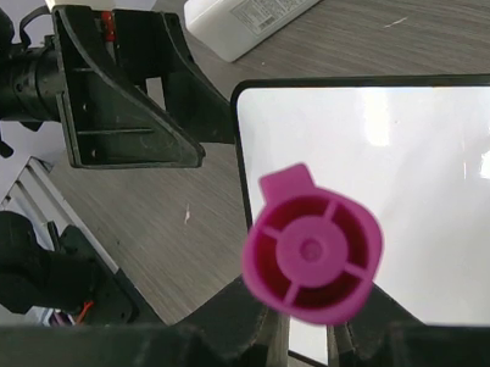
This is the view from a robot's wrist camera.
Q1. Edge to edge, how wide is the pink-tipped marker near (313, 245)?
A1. 1.8 centimetres

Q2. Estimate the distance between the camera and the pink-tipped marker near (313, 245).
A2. 6.6 centimetres

